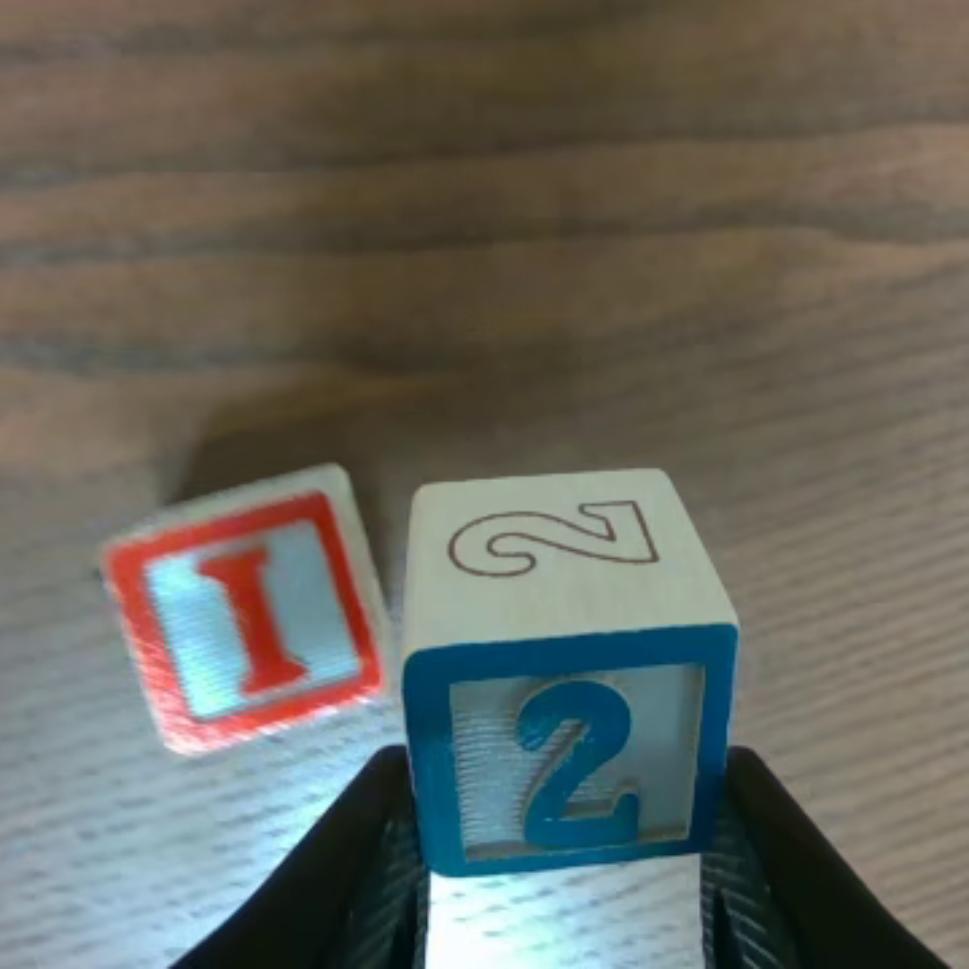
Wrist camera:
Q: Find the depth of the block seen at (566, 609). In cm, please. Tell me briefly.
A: Relative to the camera, the block seen at (566, 609) sits at a depth of 7.8 centimeters.
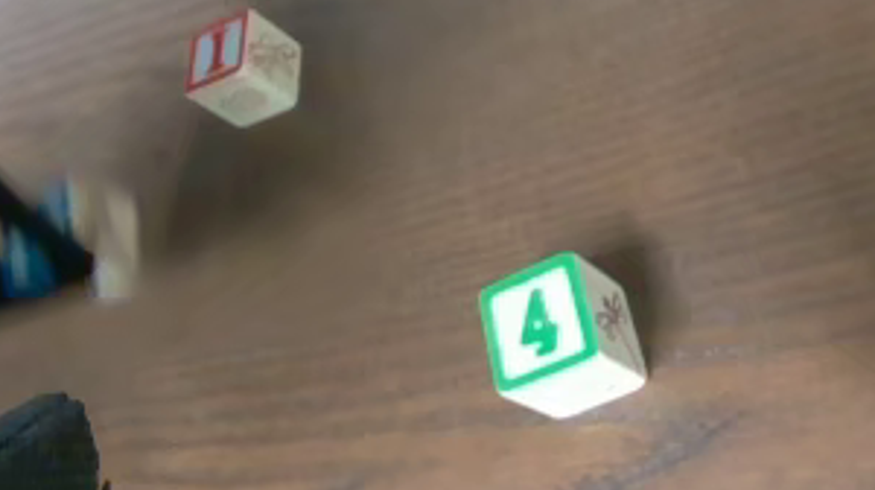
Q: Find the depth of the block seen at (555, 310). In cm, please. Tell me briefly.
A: Relative to the camera, the block seen at (555, 310) sits at a depth of 23.7 centimeters.
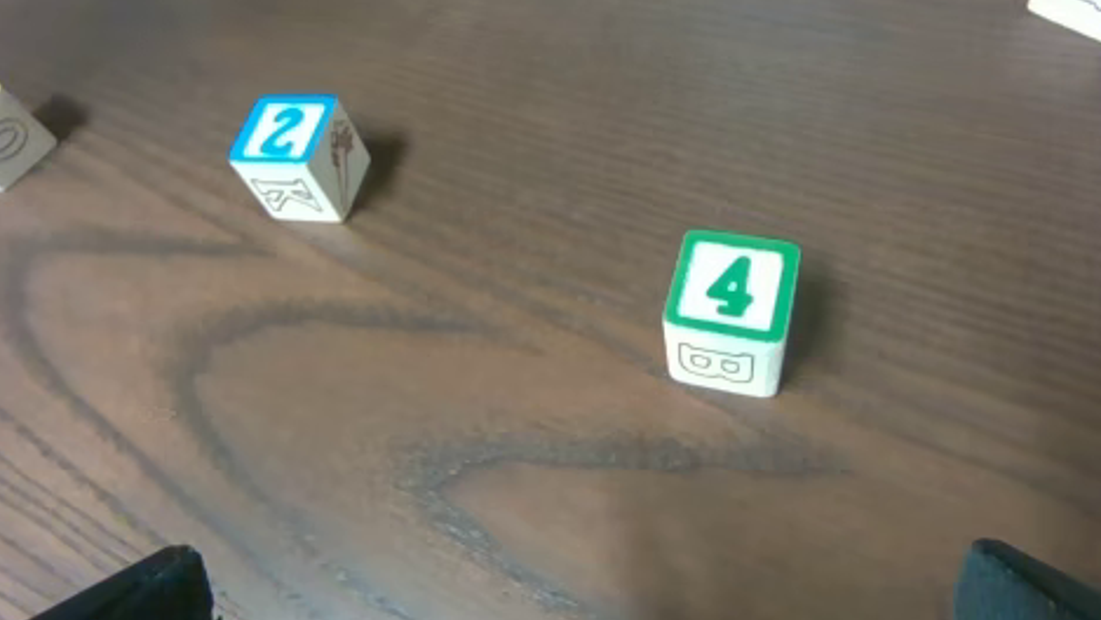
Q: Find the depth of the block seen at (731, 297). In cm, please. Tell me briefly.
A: Relative to the camera, the block seen at (731, 297) sits at a depth of 18.7 centimeters.
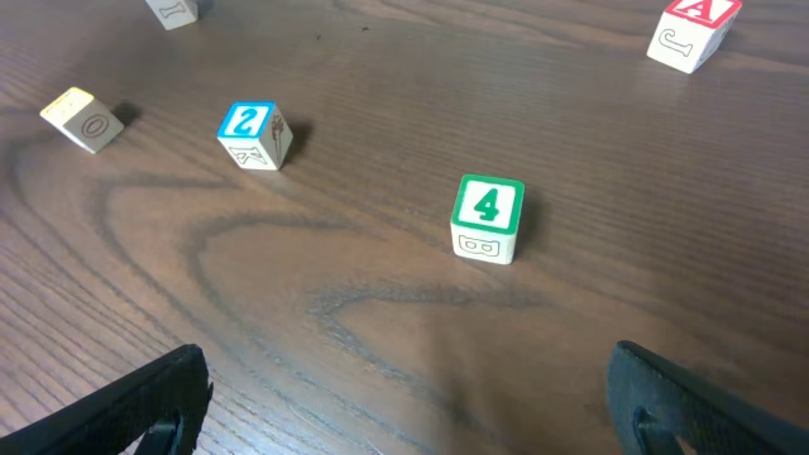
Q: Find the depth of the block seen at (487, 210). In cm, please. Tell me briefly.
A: Relative to the camera, the block seen at (487, 210) sits at a depth of 18.7 centimeters.
